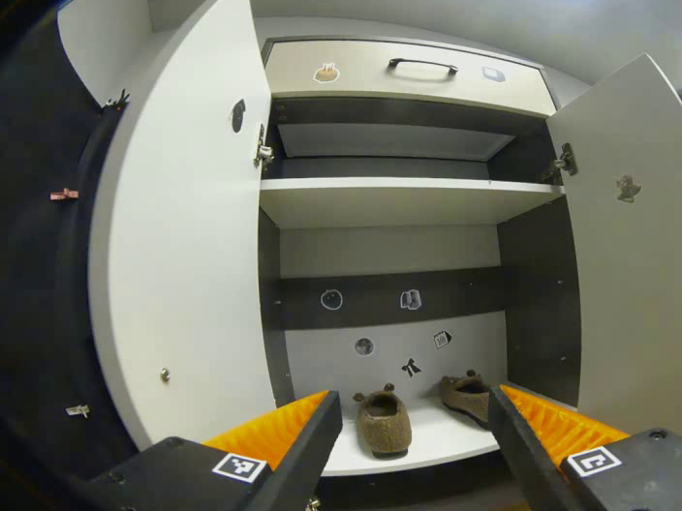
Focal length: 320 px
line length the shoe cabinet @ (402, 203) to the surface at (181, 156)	38.2cm
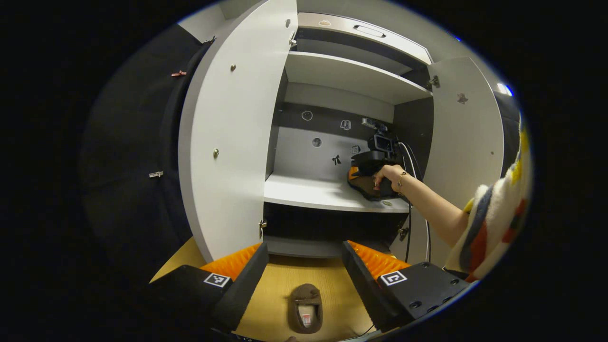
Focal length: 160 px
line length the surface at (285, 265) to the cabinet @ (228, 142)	51.6cm
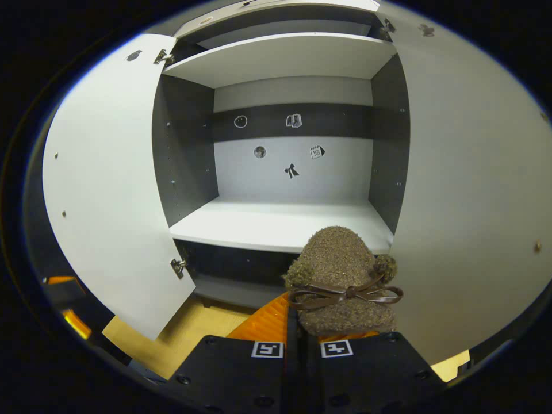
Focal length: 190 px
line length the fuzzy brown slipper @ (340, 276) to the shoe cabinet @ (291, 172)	46.3cm
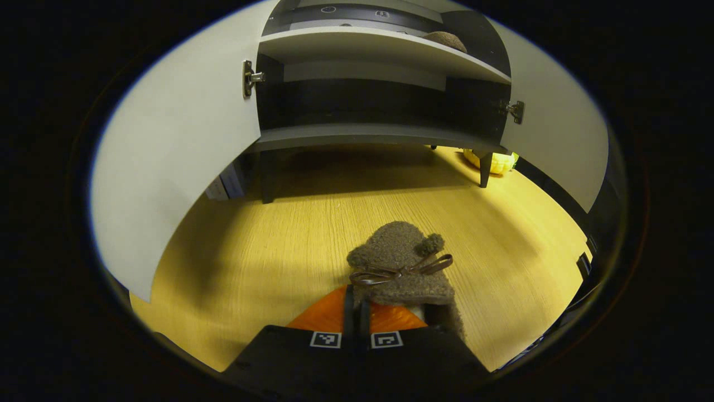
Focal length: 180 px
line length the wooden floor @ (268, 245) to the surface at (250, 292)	7.8cm
